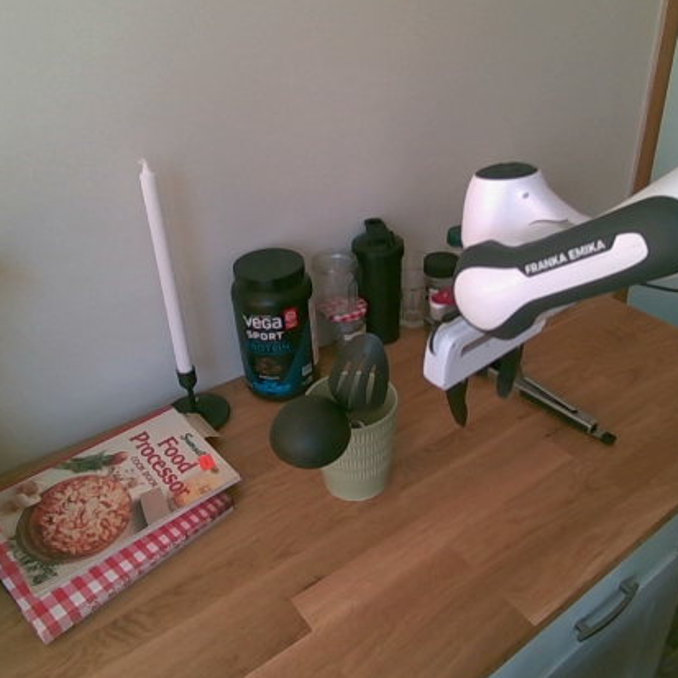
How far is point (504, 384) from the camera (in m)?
0.91
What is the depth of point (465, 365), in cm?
79.5
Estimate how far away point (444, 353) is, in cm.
76.1
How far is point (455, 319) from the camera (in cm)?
76.4
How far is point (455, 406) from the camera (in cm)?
85.9
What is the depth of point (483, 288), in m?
0.61
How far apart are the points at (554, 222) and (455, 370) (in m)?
0.22
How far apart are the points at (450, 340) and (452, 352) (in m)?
0.02
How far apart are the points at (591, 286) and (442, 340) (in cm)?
25.1
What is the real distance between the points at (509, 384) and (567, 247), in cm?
39.4
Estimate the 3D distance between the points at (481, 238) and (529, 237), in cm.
8.4
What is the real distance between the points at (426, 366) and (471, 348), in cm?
6.0
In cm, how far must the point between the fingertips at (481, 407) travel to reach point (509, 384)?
5.0
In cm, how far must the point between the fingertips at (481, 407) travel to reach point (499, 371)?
5.6
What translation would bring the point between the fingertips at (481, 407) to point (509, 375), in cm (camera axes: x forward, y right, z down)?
-1.0, 3.7, -4.7
